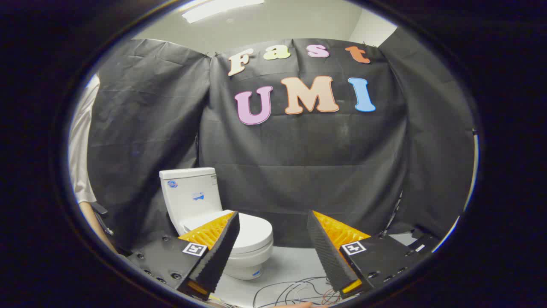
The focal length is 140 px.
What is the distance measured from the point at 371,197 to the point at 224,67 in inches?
66.09

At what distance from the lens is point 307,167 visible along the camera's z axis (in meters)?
0.85

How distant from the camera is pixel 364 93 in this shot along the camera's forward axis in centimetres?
69.0

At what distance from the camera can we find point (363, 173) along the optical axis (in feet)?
2.52

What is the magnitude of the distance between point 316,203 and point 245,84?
1.10m

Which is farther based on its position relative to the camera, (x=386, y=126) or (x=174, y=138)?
(x=174, y=138)

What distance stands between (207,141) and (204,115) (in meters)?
0.26

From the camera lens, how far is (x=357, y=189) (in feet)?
2.56

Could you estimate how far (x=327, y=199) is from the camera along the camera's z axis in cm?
83.1

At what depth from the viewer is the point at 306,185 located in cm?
86.2

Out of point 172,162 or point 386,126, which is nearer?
point 386,126

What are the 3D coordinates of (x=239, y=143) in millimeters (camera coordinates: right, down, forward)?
(-256, -130, 955)

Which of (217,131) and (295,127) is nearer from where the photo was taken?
(295,127)

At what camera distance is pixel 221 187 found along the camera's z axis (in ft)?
3.36

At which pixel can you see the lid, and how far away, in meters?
(252, 233), 0.488 meters

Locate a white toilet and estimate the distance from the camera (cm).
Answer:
(201, 201), 71.5 cm

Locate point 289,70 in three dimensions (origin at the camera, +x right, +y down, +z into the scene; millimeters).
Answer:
(95, -714, 790)

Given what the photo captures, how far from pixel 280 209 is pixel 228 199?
423 mm

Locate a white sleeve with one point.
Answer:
(81, 145)

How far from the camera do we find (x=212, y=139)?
1.00 metres
